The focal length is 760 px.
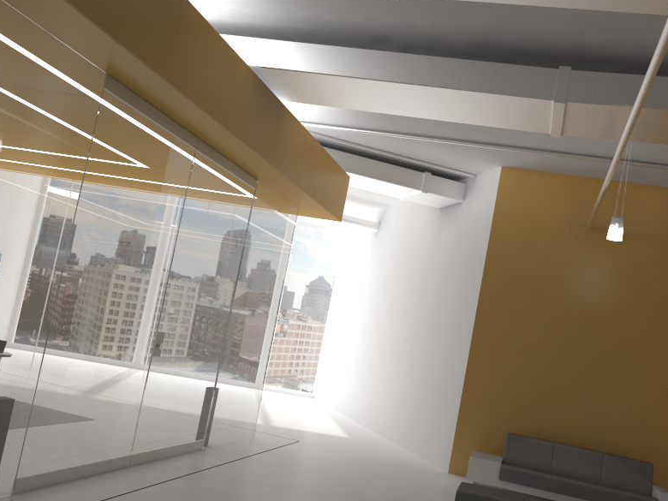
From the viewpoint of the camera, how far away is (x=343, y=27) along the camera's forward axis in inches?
288

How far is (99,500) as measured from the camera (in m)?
5.93

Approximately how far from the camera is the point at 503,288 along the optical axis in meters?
10.9

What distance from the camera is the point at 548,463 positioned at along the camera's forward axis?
390 inches

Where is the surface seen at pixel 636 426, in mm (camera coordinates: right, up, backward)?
(4095, -2386, -10160)

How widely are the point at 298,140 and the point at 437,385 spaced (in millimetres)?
4753

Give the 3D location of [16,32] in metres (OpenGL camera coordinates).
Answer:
(-2.06, 1.42, -5.00)

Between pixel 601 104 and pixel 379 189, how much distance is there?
6.17 metres

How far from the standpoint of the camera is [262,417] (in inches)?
510

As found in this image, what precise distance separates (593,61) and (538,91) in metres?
0.64

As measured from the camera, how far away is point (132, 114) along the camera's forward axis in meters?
6.46

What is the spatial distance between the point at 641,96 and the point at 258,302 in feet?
18.8

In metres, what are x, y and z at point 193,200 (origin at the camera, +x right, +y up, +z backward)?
(-1.43, 0.50, -7.76)

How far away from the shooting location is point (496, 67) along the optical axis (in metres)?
6.91

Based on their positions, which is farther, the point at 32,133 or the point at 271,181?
the point at 271,181

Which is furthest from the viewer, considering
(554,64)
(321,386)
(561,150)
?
(321,386)

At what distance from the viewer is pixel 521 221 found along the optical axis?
36.0 ft

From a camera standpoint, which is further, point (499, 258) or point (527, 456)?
point (499, 258)

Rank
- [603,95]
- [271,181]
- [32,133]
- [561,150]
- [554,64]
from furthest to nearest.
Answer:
[561,150], [271,181], [554,64], [603,95], [32,133]

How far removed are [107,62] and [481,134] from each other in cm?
542

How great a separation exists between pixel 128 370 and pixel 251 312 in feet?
9.45

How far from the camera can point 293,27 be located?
297 inches

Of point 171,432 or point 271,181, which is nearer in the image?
point 171,432
